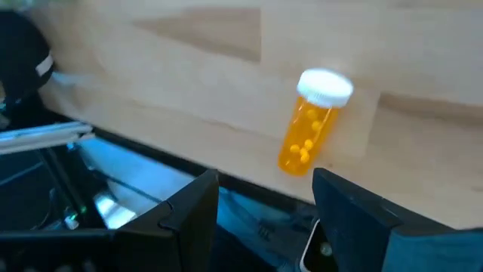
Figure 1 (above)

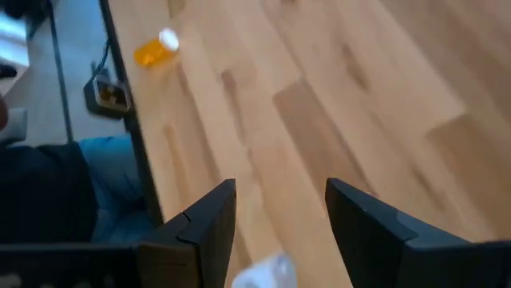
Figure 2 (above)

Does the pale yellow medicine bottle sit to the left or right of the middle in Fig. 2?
left
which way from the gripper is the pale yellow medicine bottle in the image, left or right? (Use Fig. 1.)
right
